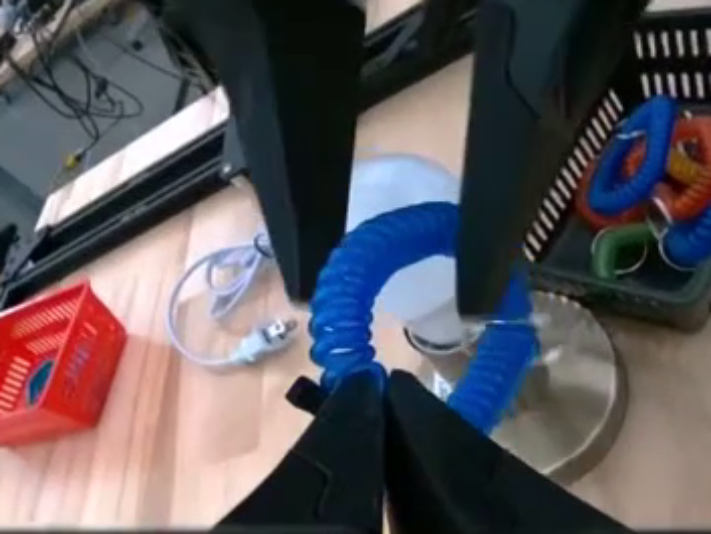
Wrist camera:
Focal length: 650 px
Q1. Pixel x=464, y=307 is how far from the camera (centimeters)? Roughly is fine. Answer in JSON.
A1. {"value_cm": 12}

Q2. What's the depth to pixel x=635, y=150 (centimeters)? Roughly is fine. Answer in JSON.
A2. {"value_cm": 31}

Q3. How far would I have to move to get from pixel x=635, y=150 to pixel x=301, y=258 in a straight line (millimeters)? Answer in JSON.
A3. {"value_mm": 239}

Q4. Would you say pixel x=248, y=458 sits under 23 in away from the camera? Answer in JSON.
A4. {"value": true}

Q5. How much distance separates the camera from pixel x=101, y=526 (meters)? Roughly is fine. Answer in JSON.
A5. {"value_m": 0.41}

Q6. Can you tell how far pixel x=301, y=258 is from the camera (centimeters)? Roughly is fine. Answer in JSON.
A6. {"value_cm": 13}

